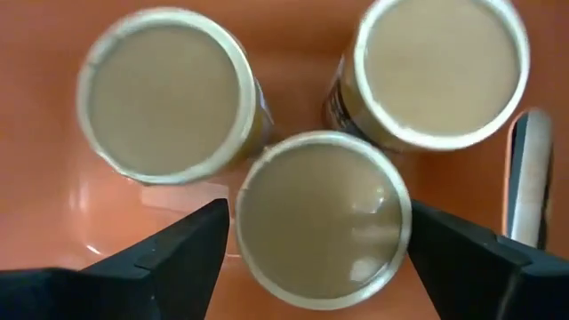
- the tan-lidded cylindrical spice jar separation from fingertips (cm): 1.5
